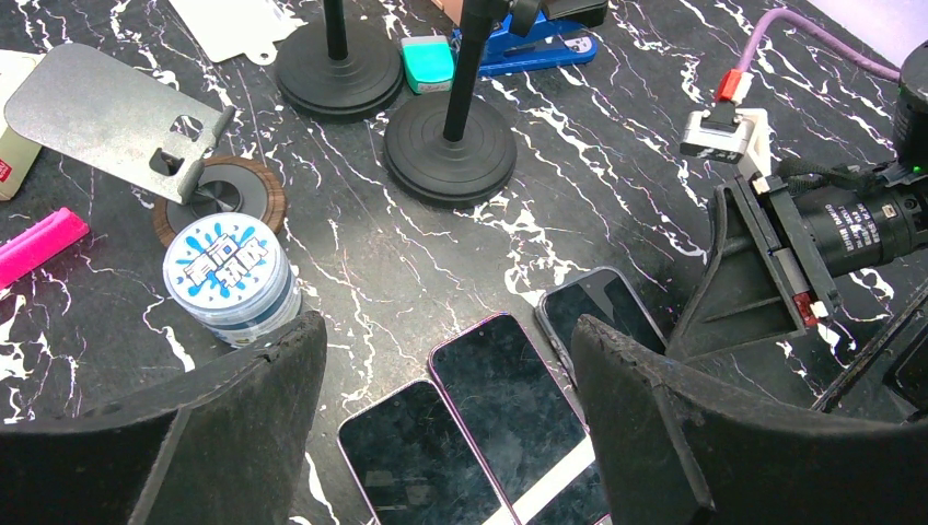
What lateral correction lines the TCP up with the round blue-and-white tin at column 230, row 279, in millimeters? Left by 124 mm.
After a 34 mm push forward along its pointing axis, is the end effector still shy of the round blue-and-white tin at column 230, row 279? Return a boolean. True
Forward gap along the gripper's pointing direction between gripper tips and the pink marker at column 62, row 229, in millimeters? 141 mm.
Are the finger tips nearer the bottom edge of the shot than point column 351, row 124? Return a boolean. True.
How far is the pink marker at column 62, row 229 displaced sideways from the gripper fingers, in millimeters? Left by 265 mm.
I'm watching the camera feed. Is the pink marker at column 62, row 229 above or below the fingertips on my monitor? Above.
